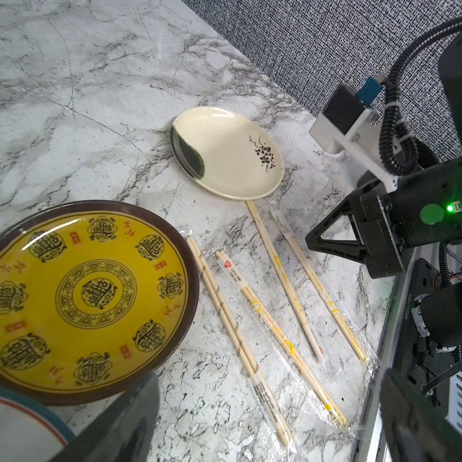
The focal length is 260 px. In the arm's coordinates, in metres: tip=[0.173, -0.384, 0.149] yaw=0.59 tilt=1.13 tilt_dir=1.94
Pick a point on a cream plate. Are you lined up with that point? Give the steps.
Cream plate: pixel (227, 153)
Spot straight below the gripper: (192, 406)
Gap right in the picture: about 0.003 m
Gap up in the picture: about 0.265 m
Picture right, in the arm's axes = (cos(yaw), sin(yaw)) = (cos(0.59), sin(0.59)) = (0.831, 0.556)
Picture up, in the arm's axes = (-sin(yaw), cos(yaw)) = (-0.556, 0.831)
Move = gap right * picture right + gap up * picture up = 0.003 * (0.831, 0.556) + 0.265 * (-0.556, 0.831) = (-0.145, 0.222) m
Goal = tip + move = (0.173, -0.384) + (-0.145, 0.222) = (0.028, -0.162) m
Length of the move = sqrt((-0.145)^2 + 0.222^2) = 0.265 m
Lined up (within 0.02 m)? 0.265 >= 0.02, so no
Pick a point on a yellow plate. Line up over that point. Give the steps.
Yellow plate: pixel (78, 299)
Spot straight below the gripper: (192, 406)
Gap right in the picture: about -0.096 m
Gap up in the picture: about 0.063 m
Picture right, in the arm's axes = (cos(yaw), sin(yaw)) = (cos(0.59), sin(0.59)) = (0.831, 0.556)
Picture up, in the arm's axes = (-sin(yaw), cos(yaw)) = (-0.556, 0.831)
Move = gap right * picture right + gap up * picture up = -0.096 * (0.831, 0.556) + 0.063 * (-0.556, 0.831) = (-0.115, -0.001) m
Goal = tip + move = (0.173, -0.384) + (-0.115, -0.001) = (0.058, -0.385) m
Length of the move = sqrt((-0.115)^2 + (-0.001)^2) = 0.115 m
Lined up before moving (within 0.02 m)? 0.115 >= 0.02, so no
